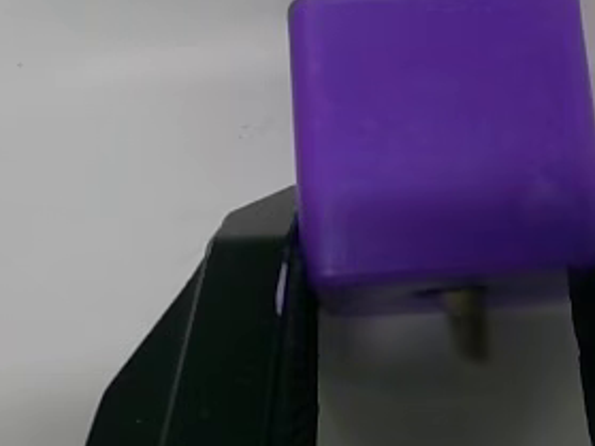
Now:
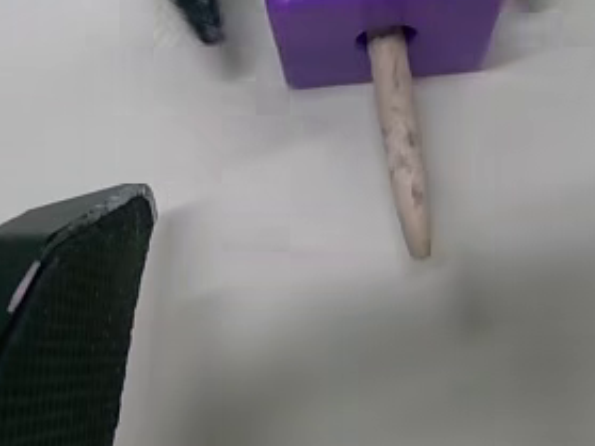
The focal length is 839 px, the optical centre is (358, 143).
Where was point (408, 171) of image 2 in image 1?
moved
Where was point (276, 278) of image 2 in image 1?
hidden
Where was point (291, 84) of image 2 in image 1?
moved
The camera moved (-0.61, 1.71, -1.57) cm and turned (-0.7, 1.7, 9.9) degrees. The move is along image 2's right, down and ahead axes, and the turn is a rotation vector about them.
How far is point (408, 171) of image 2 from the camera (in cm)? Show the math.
Same point in image 1: it moved, so can't triangulate
Depth ≈ 10.4 cm
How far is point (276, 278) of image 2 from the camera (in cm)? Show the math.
Same point in image 1: hidden, so can't triangulate
Depth ≈ 11.5 cm
